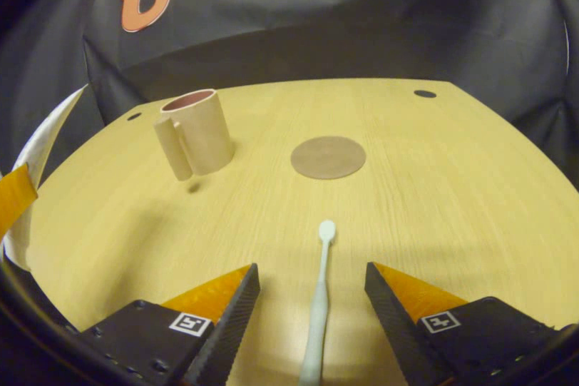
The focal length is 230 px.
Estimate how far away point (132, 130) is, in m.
0.469
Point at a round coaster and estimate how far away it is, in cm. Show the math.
Location: (327, 157)
Opposite edges: (291, 157), (365, 157)
Span in pixels = 365 − 291 = 74 px
Real span ≈ 9.3 cm
Depth = focal length × real span / span in pixels = 230 × 9.3 / 74 = 28.9 cm
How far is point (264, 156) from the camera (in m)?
0.296
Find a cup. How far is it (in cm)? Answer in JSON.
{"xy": [191, 126], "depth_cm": 22.8}
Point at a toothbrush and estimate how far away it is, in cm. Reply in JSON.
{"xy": [318, 305], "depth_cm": 12.9}
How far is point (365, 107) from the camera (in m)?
0.412
